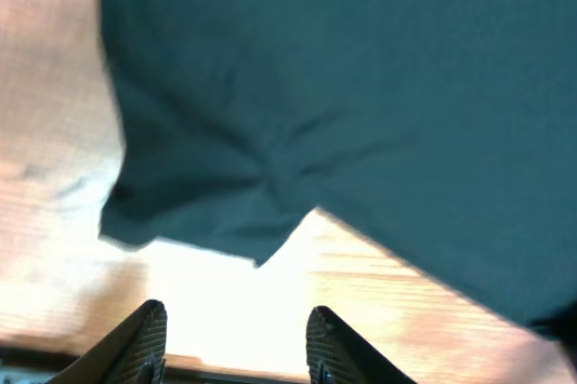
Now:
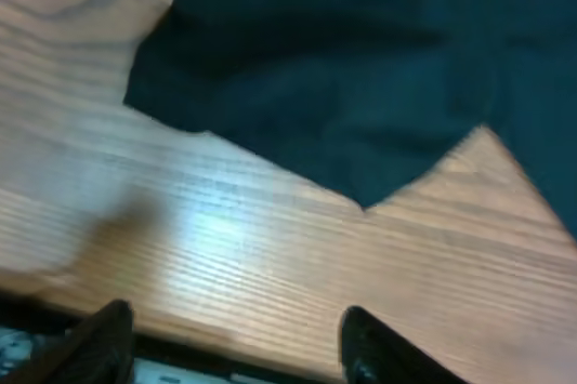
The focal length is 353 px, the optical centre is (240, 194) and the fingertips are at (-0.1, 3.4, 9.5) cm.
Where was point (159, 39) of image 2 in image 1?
[113, 202]
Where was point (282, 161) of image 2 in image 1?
[201, 244]
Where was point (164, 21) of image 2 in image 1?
[113, 193]
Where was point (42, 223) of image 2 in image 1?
[60, 305]
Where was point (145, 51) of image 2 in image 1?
[107, 209]
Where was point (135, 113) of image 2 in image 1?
[108, 240]
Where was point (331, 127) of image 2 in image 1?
[218, 228]
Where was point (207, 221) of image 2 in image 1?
[165, 287]
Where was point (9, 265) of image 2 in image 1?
[43, 334]
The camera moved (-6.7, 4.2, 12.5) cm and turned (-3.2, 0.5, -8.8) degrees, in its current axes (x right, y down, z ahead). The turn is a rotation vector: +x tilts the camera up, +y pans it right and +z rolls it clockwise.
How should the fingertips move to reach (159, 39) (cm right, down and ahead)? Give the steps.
Same point in image 1: (113, 202)
Lens distortion: small
Corrected for the turn = (113, 202) rotated by (3.2, -0.5, 8.8) degrees = (111, 162)
Shift in y = 162 - 39 = 123 px
Pixels from centre = 162 - 194 = -32 px
Depth = (focal length * move down - pixels from centre * move ahead) / shift = (353 * 4.2 - (-32) * 12.5) / 123 = (1482.6 - (-400)) / 123 = 1882.6 / 123 = 15.3 cm
Right of the camera = (x - centre x) * depth / focal length = (159 - 240) * 15.3 / 353 = -3.5 cm
Down from the camera = (y - centre y) * depth / focal length = (39 - 194) * 15.3 / 353 = -6.7 cm
Offset = (right, down, depth) - fingertips = (-3.5, -6.7, 15.3) - (-0.1, 3.4, 9.5) = (-3.4, -10.1, 5.8) cm
Between the fingers? no
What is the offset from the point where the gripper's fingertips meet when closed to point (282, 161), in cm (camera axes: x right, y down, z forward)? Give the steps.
Same point in image 1: (201, 244)
Lens distortion: small
Corrected for the turn = (201, 244) rotated by (3.2, -0.5, 8.8) degrees = (192, 217)
Shift in x = 192 - 282 = -90 px
Pixels from centre = 192 - 240 = -48 px
Depth = (focal length * move right - pixels from centre * move ahead) / shift = (353 * (-6.7) - (-48) * 12.5) / (-90) = (-2365.1 - (-600)) / (-90) = -1765.1 / (-90) = 19.6 cm
Right of the camera = (x - centre x) * depth / focal length = (282 - 240) * 19.6 / 353 = 2.3 cm
Down from the camera = (y - centre y) * depth / focal length = (161 - 194) * 19.6 / 353 = -1.8 cm
Offset = (right, down, depth) - fingertips = (2.3, -1.8, 19.6) - (-0.1, 3.4, 9.5) = (2.4, -5.2, 10.1) cm
Between the fingers? no
